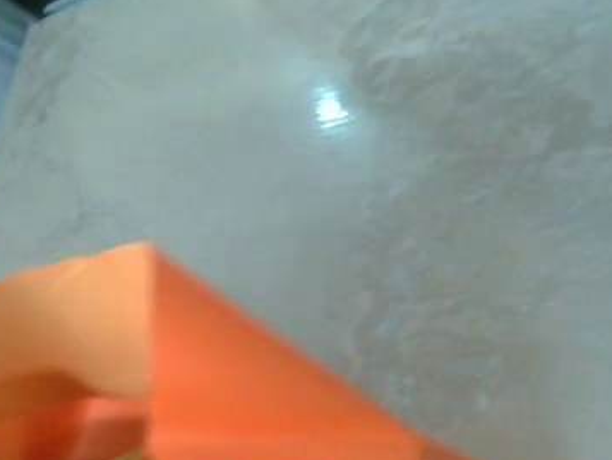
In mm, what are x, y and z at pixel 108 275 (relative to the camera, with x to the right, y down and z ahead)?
(-53, 12, 177)

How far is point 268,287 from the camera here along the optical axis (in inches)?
16.29

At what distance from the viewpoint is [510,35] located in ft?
1.244

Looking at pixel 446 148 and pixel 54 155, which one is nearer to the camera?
pixel 446 148

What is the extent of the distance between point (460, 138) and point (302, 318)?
0.132 meters

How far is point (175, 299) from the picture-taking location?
167 mm

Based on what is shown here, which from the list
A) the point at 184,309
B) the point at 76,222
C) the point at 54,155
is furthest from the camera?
the point at 54,155

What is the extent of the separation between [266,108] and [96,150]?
7.60 inches

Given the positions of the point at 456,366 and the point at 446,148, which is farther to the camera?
the point at 446,148

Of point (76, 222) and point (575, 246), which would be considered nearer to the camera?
point (575, 246)

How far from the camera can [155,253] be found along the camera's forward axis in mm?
168

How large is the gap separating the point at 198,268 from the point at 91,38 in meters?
0.326

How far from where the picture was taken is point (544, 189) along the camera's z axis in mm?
336

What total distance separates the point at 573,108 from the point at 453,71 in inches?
2.95

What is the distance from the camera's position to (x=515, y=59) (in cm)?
37.2

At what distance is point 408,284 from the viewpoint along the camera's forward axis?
14.17 inches

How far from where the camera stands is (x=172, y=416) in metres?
0.171

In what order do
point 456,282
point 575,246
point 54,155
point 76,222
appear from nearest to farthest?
point 575,246 < point 456,282 < point 76,222 < point 54,155

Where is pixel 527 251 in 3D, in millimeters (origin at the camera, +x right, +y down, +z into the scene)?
(104, 11, 330)

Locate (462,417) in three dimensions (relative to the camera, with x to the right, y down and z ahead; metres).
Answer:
(0.072, 0.088, 0.318)

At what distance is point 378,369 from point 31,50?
582 mm

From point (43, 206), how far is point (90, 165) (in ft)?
0.215

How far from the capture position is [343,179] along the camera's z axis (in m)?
0.410
